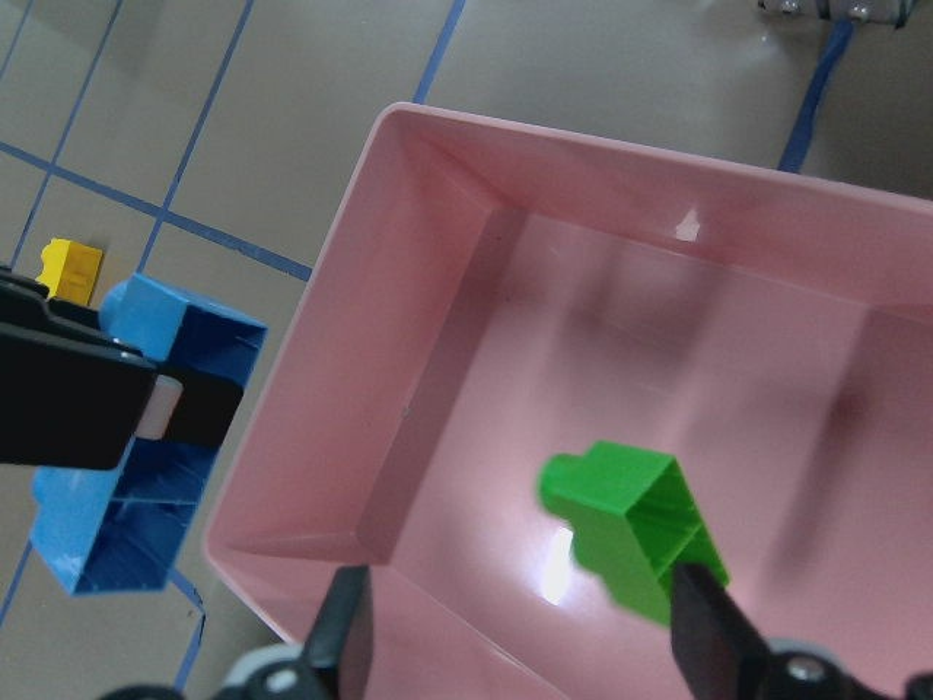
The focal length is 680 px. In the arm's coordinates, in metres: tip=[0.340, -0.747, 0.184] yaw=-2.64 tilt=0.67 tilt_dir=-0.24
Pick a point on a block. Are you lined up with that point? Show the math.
Block: at (623, 496)
Spot straight below the gripper: (632, 585)
Error right in the picture ≈ 0.005 m
Error up in the picture ≈ 0.027 m
Picture right, in the arm's axes = (cos(yaw), sin(yaw)) = (cos(-2.64), sin(-2.64)) = (-0.877, -0.481)
Picture up, in the arm's axes = (-sin(yaw), cos(yaw)) = (0.481, -0.877)
Move = error right * picture right + error up * picture up = 0.005 * (-0.877, -0.481) + 0.027 * (0.481, -0.877) = (0.009, -0.026) m
Goal = tip + move = (0.340, -0.747) + (0.009, -0.026) = (0.349, -0.773) m
Length of the move = sqrt(0.009^2 + (-0.026)^2) = 0.028 m
Lined up (within 0.02 m)? 0.028 >= 0.02, so no
